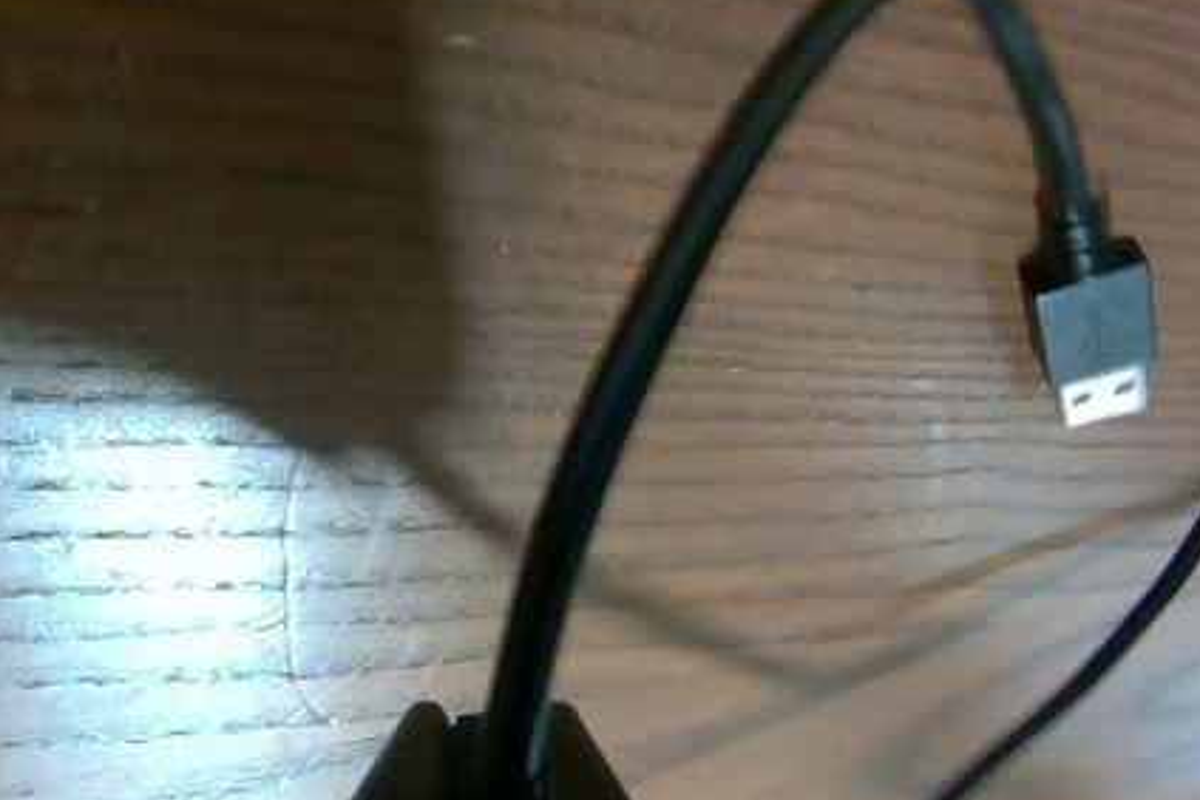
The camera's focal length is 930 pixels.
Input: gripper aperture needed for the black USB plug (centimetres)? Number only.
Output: 1.9
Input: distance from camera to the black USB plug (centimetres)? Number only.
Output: 13.2
